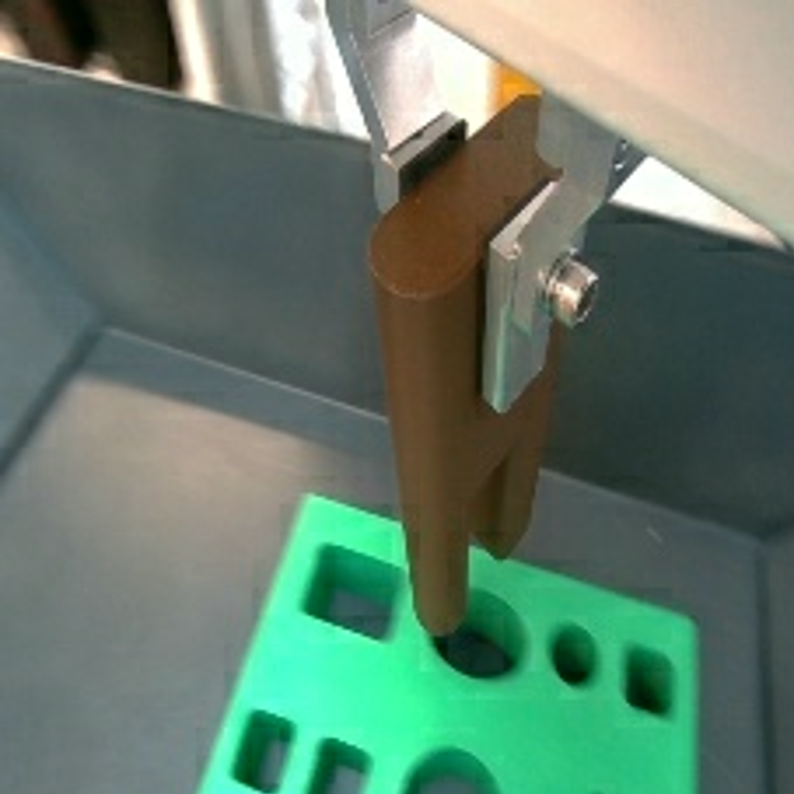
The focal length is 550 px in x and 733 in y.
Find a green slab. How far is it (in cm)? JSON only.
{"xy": [585, 732], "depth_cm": 27.8}
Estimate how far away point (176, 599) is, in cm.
35.8
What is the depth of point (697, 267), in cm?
30.9
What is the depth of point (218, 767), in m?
0.267
